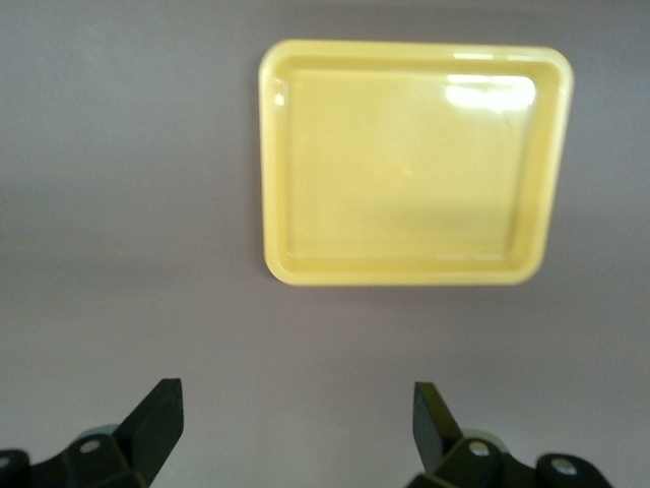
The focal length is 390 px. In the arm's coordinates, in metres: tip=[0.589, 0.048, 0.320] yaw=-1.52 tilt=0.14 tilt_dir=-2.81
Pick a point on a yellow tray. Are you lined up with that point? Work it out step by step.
Yellow tray: pixel (411, 155)
Where the gripper would land: (305, 227)
Offset right in the image ~ 0.126 m
Offset up in the image ~ 0.085 m
Image right, in the arm's axes = (cos(yaw), sin(yaw)) = (cos(-1.52), sin(-1.52)) = (0.051, -0.999)
Image up, in the arm's axes = (-sin(yaw), cos(yaw)) = (0.999, 0.051)
Move = offset right * image right + offset up * image up = 0.126 * (0.051, -0.999) + 0.085 * (0.999, 0.051) = (0.091, -0.122) m
Target = tip + move = (0.589, 0.048) + (0.091, -0.122) = (0.680, -0.074) m
Distance to move = sqrt(0.091**2 + (-0.122)**2) = 0.152 m
Lined up (within 0.02 m)? 0.152 >= 0.02, so no
